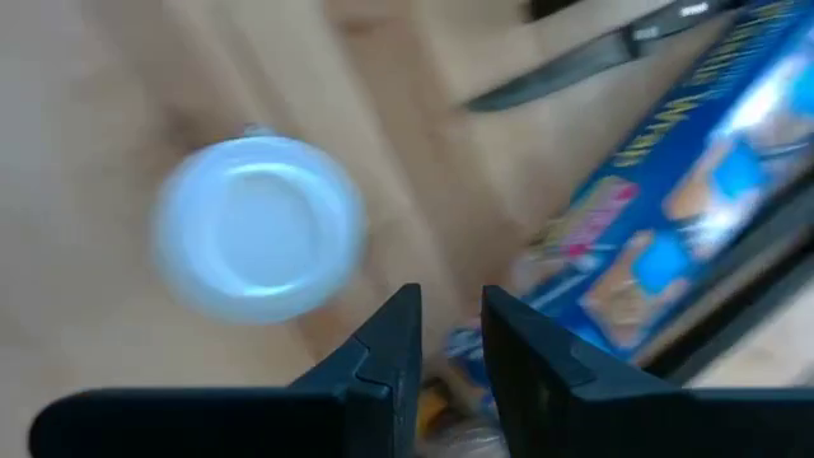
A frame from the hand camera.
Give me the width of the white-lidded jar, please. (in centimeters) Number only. 9.6
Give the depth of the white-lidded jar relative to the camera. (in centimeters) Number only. 19.7
